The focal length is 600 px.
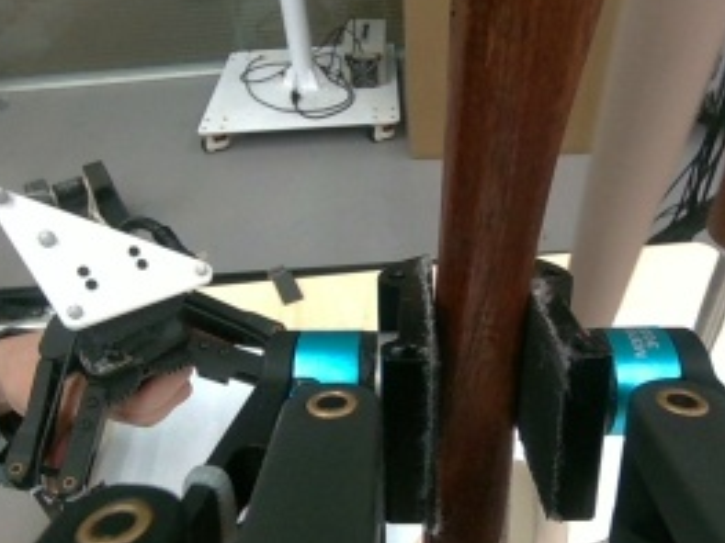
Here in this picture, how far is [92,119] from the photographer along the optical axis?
2326 millimetres

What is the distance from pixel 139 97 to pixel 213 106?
17.84 inches

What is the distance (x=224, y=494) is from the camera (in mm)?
66

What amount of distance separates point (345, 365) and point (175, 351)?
0.25 metres

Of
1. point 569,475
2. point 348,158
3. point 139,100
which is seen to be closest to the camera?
point 569,475

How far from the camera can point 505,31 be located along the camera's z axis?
0.07 m

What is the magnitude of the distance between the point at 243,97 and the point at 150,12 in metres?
0.62

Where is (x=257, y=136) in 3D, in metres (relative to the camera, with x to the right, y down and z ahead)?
(-0.359, -0.469, 2.129)

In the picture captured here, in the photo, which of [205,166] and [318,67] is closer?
[205,166]

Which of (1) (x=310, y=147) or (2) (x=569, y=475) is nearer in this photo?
(2) (x=569, y=475)

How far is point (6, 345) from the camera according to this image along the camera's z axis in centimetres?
36.1

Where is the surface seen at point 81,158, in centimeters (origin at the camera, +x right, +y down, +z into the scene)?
(-94.7, -38.3, 211.3)

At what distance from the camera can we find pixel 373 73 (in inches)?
85.22

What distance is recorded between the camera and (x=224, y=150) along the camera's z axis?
207.5 cm

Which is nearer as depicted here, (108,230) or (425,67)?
(108,230)

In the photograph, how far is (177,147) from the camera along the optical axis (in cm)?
211.2

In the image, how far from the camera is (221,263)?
5.376 ft

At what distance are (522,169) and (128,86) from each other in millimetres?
2736

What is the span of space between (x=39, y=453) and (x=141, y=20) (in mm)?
2533

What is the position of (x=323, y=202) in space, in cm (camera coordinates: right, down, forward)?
(-11.0, -20.4, 180.3)

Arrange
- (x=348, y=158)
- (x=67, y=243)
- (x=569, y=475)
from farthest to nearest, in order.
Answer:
1. (x=348, y=158)
2. (x=67, y=243)
3. (x=569, y=475)

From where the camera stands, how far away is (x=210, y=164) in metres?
2.02

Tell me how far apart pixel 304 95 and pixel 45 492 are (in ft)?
6.62
